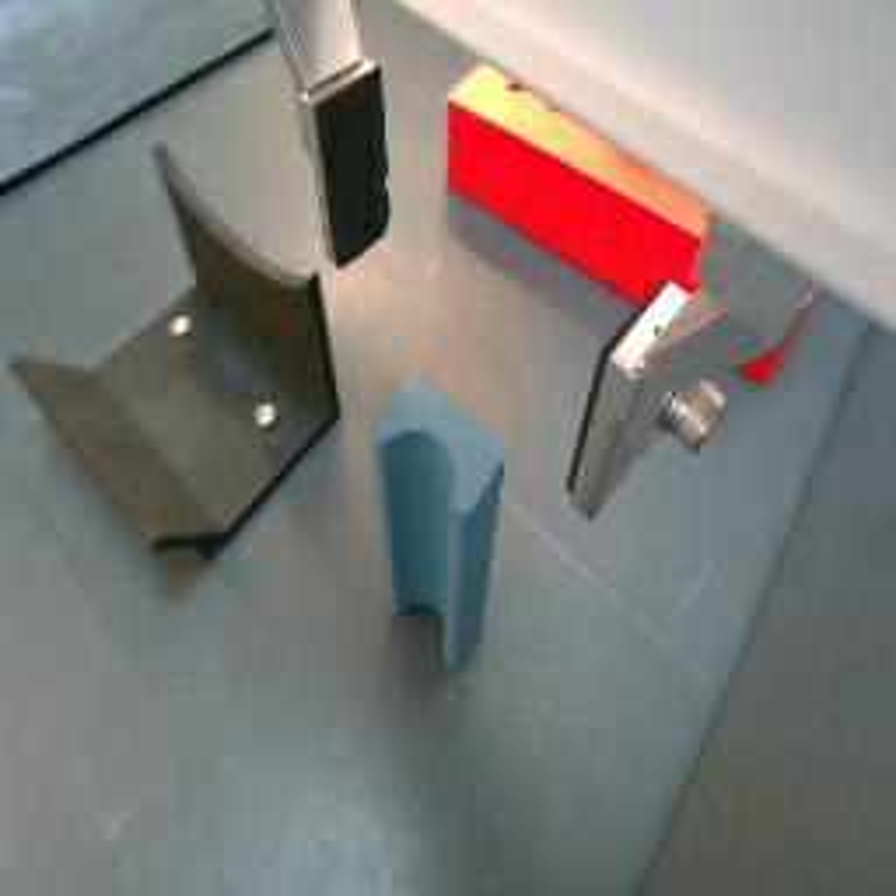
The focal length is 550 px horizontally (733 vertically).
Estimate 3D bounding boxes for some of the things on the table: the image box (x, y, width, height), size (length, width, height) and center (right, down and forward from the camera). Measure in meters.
blue plastic block: [371, 378, 137, 287]; [0.040, 0.025, 0.101]; [-0.003, 0.029, 0.207] m
black metal bracket: [14, 147, 326, 403]; [0.119, 0.104, 0.062]; [-0.135, -0.029, 0.269] m

